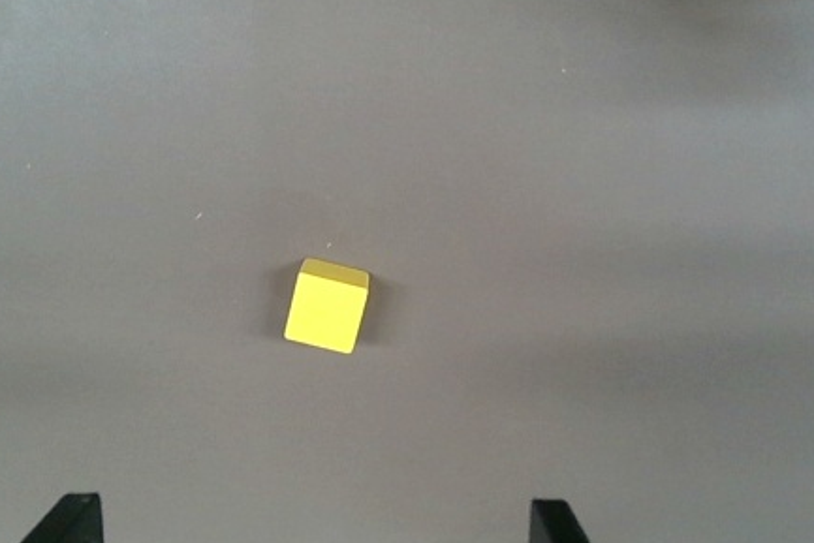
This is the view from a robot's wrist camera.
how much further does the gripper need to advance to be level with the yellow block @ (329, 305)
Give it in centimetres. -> 34.5 cm
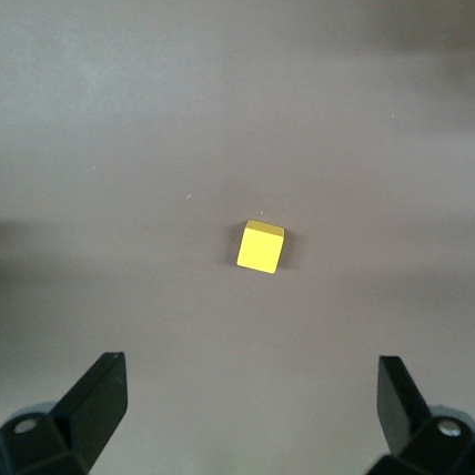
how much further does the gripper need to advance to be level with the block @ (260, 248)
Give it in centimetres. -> 37.2 cm
